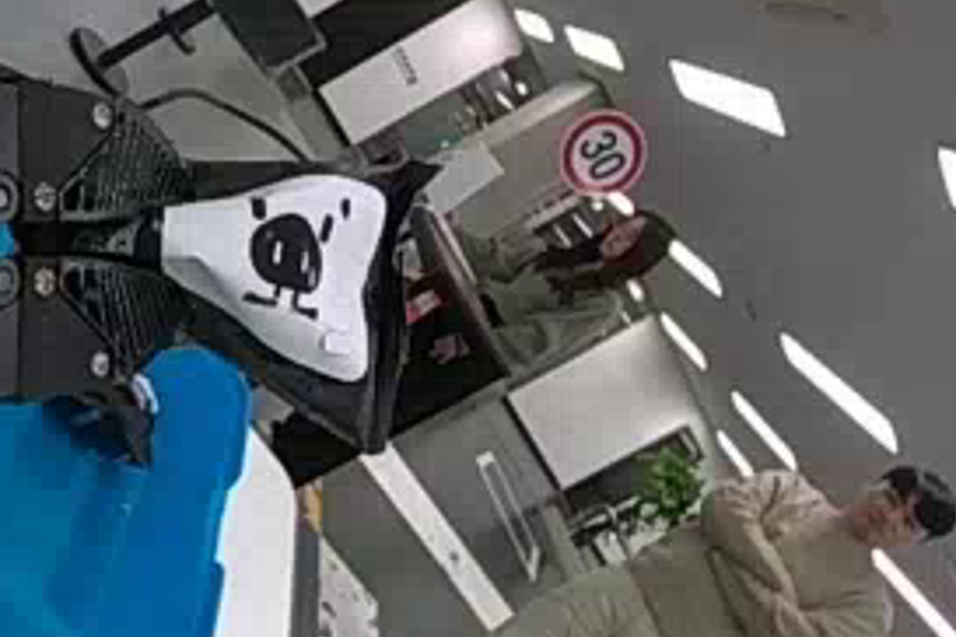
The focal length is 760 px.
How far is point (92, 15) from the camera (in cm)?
323.4
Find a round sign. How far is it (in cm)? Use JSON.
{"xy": [604, 155], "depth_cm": 395.2}
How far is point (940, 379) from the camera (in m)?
3.656
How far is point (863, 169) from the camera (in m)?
3.349
